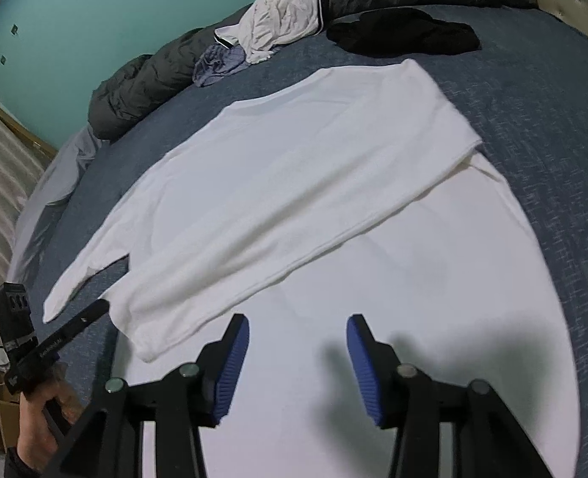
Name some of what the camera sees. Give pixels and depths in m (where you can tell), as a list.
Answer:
- bed (552,143)
- white long-sleeved shirt (299,168): 0.272 m
- long dark grey quilt (146,77): 0.667 m
- crumpled pale garment (281,14)
- black garment (403,34)

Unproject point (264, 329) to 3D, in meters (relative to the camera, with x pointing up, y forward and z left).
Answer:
(-0.073, 0.204, 0.024)

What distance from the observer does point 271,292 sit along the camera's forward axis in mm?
218

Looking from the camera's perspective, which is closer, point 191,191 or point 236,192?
point 236,192

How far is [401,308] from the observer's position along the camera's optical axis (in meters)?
0.17

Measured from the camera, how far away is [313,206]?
0.793ft

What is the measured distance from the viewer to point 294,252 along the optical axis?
22.6cm

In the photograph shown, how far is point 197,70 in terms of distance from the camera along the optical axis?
64.2 cm

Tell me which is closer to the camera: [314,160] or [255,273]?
[255,273]

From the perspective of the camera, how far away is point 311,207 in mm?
242

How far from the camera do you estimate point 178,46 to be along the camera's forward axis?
0.65 m

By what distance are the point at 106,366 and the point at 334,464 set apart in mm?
329

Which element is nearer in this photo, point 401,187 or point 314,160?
point 401,187

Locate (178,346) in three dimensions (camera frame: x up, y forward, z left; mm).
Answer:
(-107, 230, 118)

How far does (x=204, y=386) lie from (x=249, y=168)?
28.2 cm

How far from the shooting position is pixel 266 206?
263 millimetres

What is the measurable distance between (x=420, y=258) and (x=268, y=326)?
0.13 metres

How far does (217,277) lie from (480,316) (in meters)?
0.23
